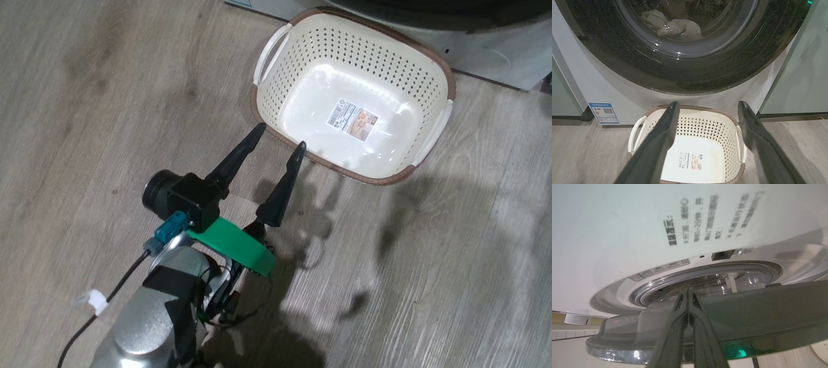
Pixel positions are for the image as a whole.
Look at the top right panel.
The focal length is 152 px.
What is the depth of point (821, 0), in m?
0.33
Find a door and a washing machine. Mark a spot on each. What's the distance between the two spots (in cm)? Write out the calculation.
Door: pixel (635, 62), depth ≈ 35.9 cm
Washing machine: pixel (589, 77), depth ≈ 39.4 cm
Difference across the image ≈ 14.7 cm
Depth difference = 39.4 - 35.9 = 3.5 cm
Distance = √(difference across the image² + depth difference²) = √(14.7² + 3.5²) = 15.1 cm
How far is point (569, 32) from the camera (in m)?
0.31
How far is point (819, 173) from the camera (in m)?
0.52
